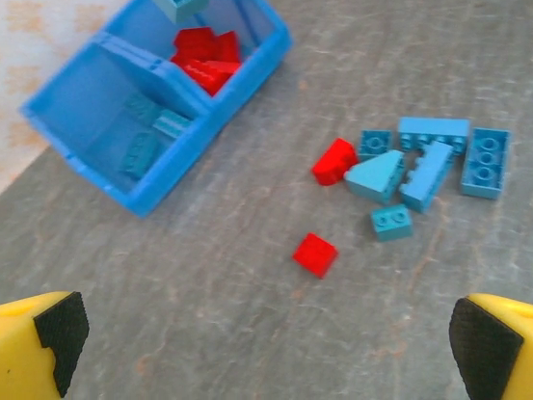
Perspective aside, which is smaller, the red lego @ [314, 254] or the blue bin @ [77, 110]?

The red lego

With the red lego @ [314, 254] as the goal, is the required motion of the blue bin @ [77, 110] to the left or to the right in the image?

Right

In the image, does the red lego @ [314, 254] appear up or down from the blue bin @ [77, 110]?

Down

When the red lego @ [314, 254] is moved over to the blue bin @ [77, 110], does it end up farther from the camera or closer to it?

Farther

